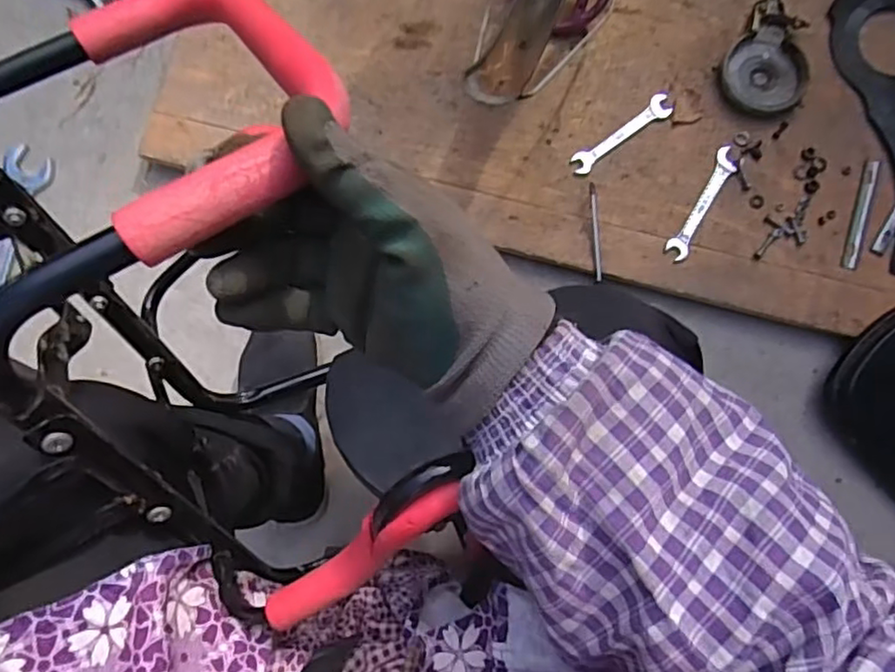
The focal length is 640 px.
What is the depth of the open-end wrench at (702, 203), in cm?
79.0
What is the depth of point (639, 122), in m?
0.800
